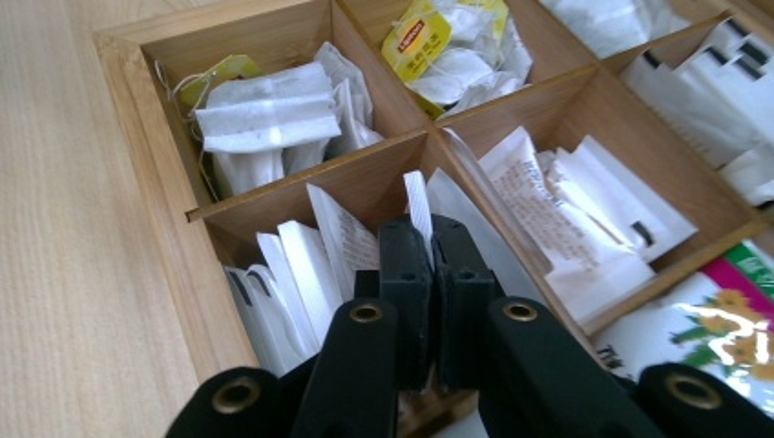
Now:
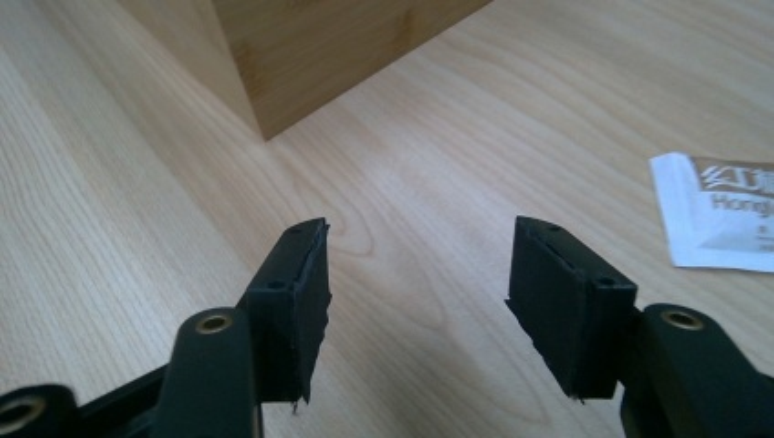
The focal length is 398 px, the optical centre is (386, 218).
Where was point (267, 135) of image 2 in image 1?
out of view
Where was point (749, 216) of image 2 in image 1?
out of view
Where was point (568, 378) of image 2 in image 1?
on the gripper
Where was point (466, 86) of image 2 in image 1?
out of view
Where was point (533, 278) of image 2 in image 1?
on the gripper
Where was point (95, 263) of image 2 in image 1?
out of view
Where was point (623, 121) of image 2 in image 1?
out of view
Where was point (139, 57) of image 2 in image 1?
out of view
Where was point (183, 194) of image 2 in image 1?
out of view
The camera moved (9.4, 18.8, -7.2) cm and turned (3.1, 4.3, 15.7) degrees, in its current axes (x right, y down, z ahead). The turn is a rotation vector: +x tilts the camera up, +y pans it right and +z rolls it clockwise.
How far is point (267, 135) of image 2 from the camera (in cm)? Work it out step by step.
In image 1: out of view, so can't triangulate
Depth ~ 17.0 cm
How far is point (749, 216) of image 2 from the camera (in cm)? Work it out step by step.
In image 1: out of view, so can't triangulate
Depth ~ 14.4 cm
